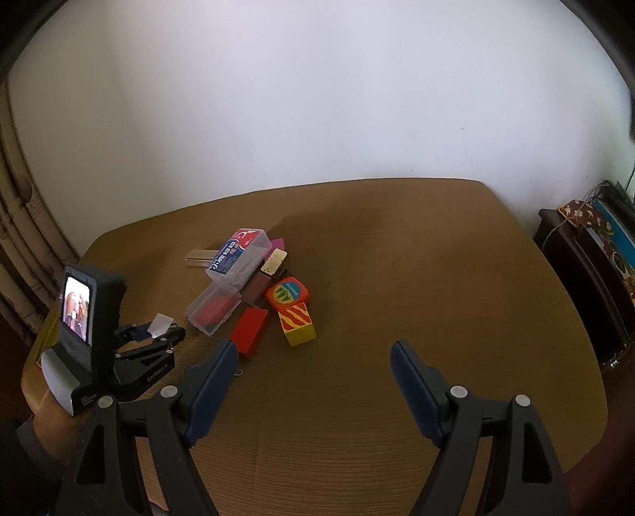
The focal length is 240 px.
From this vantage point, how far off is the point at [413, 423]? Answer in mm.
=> That's 181 mm.
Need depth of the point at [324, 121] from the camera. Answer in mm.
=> It's roughly 434 mm from the lens.
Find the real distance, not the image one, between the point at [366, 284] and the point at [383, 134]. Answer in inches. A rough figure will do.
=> I get 14 in.
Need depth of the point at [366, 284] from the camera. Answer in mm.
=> Close to 306 mm.
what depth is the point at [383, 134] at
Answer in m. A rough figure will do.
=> It's about 0.45 m away.
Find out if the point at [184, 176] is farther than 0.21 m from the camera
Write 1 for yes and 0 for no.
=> 1
